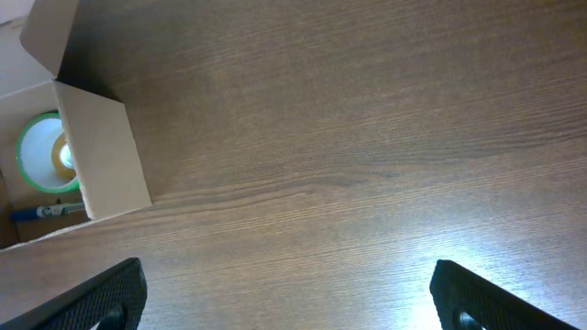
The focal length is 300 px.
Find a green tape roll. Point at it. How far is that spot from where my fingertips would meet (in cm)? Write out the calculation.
Where the fingertips would meet: pixel (290, 273), depth ≈ 9.5 cm
Green tape roll: pixel (41, 133), depth ≈ 34.3 cm
Forward = object depth - fingertip depth = 34.3 - 9.5 = 24.8 cm
Right of the fingertips ≈ -29.0 cm
Down from the fingertips ≈ -7.0 cm
Total distance = √(forward² + right² + down²) = √(24.8² + (-29.0)² + (-7.0)²) = 38.8 cm
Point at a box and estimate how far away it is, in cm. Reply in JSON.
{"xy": [113, 192], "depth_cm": 31.2}
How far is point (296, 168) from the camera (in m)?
0.36
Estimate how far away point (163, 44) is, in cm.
37.4
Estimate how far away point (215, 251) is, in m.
0.36
